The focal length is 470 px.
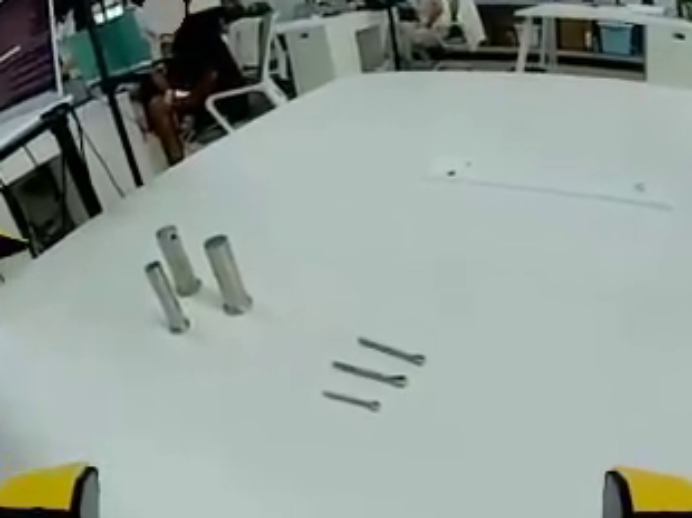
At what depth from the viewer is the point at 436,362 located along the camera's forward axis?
11.85 inches

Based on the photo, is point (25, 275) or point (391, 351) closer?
point (391, 351)

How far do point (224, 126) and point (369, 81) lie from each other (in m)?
1.29

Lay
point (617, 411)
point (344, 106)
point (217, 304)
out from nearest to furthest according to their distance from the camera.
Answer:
point (617, 411)
point (217, 304)
point (344, 106)

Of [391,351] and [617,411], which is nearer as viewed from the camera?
[617,411]

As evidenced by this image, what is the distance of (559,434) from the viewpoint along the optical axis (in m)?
0.23

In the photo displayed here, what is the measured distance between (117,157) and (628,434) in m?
2.24

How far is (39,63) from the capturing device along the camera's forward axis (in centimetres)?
60.5

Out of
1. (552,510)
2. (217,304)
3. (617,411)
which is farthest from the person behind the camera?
(217,304)

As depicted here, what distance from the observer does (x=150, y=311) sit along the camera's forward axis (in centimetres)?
40.5

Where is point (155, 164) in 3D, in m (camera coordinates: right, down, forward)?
(-0.945, -0.477, 2.193)

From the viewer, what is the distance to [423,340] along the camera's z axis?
320mm

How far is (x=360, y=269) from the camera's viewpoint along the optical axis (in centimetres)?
40.8

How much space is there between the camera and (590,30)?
4.06 metres

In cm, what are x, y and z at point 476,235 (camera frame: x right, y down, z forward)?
(12.0, -2.2, 42.3)

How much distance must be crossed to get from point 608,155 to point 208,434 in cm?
55.3

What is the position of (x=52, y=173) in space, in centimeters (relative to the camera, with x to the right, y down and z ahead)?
(-149.1, -44.7, 205.7)

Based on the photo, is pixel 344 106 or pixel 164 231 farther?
pixel 344 106

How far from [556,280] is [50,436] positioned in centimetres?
40.8

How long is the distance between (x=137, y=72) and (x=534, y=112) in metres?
1.58

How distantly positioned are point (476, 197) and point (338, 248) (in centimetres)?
16.0

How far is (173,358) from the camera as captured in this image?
34.5cm

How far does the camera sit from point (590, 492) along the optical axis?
199mm
